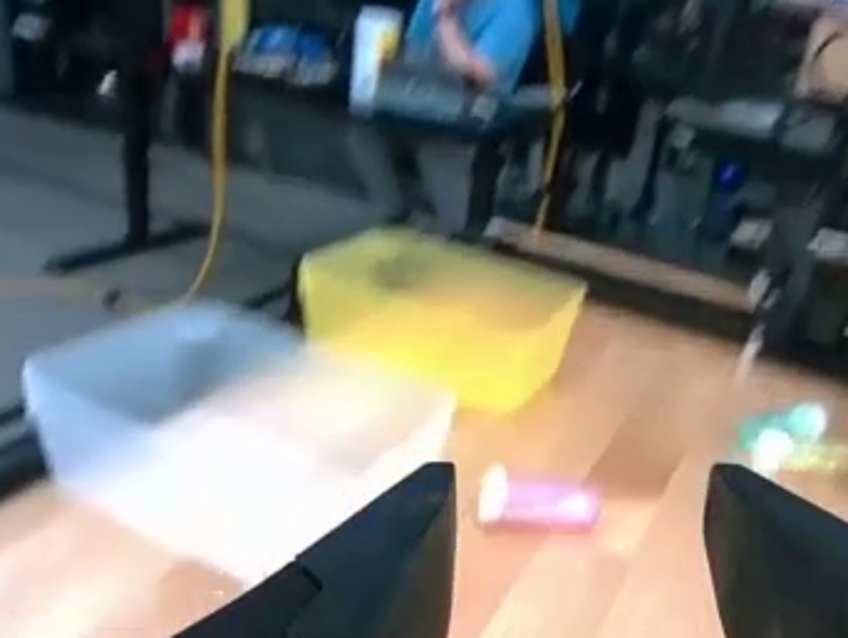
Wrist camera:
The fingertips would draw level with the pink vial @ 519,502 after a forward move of 294 millimeters.
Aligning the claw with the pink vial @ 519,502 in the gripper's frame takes 5 millimeters to the left and 163 millimeters down.
